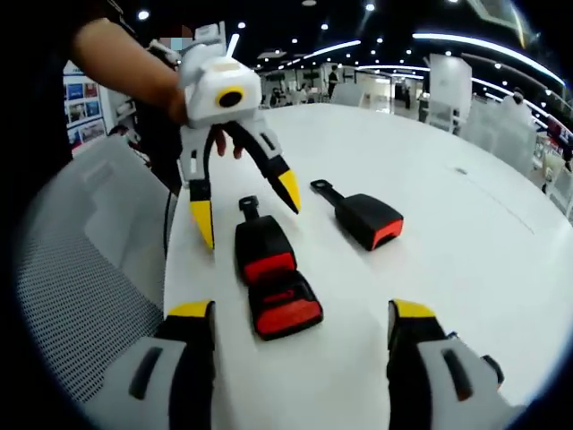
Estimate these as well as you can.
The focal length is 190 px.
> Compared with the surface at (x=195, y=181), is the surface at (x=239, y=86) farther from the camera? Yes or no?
no
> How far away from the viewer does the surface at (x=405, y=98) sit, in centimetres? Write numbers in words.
four hundred two centimetres
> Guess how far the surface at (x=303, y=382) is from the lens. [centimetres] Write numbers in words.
ten centimetres
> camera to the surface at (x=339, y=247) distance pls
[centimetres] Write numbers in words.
nineteen centimetres
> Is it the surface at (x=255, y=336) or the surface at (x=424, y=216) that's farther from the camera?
the surface at (x=424, y=216)
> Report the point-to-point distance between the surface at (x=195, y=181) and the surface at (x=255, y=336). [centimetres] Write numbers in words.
fifteen centimetres
